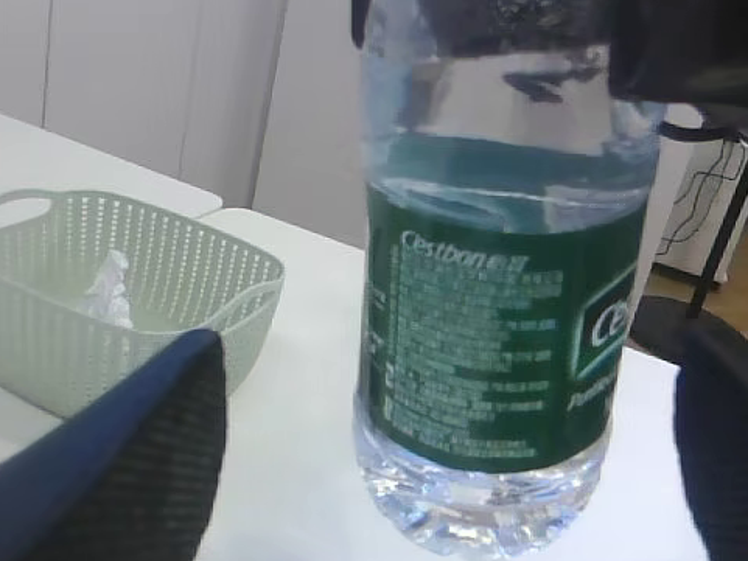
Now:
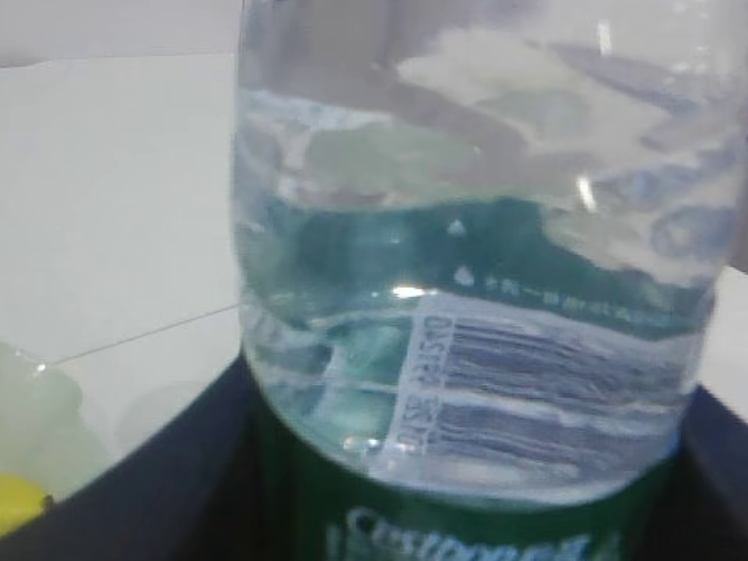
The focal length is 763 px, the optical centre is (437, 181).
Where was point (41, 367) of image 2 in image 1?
out of view
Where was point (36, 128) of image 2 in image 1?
out of view
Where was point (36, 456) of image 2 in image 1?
out of view
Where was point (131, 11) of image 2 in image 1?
out of view
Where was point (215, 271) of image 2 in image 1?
out of view
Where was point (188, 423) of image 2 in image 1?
on the gripper
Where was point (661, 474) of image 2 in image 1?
on the gripper
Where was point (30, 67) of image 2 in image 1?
out of view
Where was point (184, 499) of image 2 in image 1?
on the gripper
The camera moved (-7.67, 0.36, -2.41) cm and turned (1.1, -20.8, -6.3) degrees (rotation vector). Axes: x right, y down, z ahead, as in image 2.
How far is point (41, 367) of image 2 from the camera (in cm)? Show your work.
In image 1: out of view, so can't triangulate
Depth by eye ≈ 42.1 cm
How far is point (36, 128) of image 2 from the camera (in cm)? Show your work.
In image 1: out of view, so can't triangulate
Depth by eye ≈ 81.6 cm
